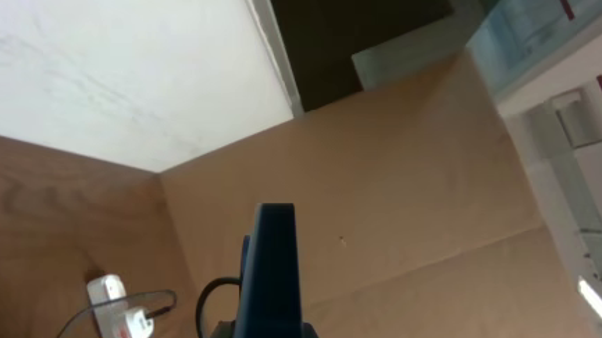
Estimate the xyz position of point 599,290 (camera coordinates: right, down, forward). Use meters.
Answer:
(1.999, 0.815, 3.119)

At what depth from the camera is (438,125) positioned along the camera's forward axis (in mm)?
1009

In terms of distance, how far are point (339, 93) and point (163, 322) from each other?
2.054 feet

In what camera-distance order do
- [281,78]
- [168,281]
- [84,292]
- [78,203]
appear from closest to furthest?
1. [84,292]
2. [78,203]
3. [281,78]
4. [168,281]

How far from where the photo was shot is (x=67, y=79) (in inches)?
19.24

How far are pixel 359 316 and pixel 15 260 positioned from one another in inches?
27.77

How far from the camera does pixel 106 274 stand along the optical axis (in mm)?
682

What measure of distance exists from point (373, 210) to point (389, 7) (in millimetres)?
442

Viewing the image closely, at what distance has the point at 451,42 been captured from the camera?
3.617ft

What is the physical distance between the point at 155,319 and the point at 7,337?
14.07 inches

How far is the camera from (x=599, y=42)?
2505 mm

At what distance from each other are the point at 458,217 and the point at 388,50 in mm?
422

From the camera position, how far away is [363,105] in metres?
1.033

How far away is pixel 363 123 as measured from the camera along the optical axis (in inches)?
40.48

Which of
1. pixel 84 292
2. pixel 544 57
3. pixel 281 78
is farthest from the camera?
pixel 544 57

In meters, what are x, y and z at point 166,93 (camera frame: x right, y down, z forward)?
(-0.193, -0.107, 0.638)

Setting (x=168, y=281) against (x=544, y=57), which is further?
(x=544, y=57)

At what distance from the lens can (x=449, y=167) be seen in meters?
0.998

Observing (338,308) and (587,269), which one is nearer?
(338,308)

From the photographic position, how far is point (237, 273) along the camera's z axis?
3.372 ft

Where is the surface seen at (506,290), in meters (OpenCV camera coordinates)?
(0.428, 0.253, 0.961)

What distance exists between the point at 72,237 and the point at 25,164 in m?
0.121

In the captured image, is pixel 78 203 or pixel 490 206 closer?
pixel 78 203
